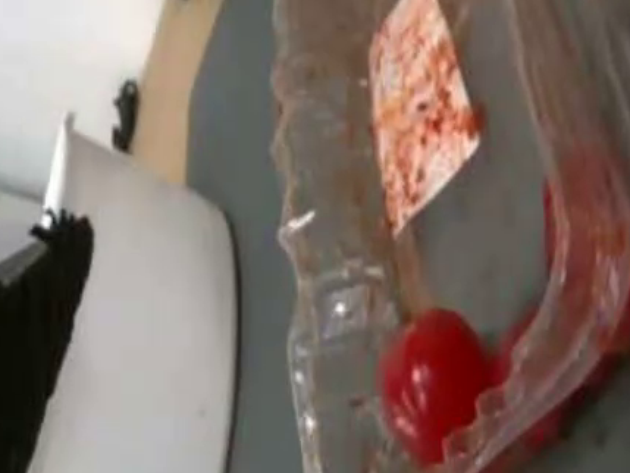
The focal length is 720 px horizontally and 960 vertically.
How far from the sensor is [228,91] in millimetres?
454

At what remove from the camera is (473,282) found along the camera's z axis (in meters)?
0.179

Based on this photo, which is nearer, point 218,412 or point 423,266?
point 423,266

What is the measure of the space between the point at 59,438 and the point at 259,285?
4.03 inches

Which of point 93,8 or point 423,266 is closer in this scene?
point 423,266

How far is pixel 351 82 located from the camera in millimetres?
244

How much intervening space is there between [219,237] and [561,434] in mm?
248

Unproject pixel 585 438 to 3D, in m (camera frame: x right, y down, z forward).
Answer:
(0.054, 0.030, 0.142)

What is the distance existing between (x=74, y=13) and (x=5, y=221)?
0.279m

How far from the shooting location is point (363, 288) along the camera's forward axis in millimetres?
204

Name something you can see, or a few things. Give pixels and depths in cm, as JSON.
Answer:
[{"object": "red scrap", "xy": [432, 379], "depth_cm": 14.8}]

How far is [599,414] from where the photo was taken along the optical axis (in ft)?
0.457

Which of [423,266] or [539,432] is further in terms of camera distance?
[423,266]

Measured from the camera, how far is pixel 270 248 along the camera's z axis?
332mm

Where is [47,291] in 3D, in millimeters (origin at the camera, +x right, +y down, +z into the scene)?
(-42, 6, 114)

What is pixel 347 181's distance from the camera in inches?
8.78

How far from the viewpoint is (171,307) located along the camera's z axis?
0.322 meters

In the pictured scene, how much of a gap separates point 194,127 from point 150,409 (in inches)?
9.94
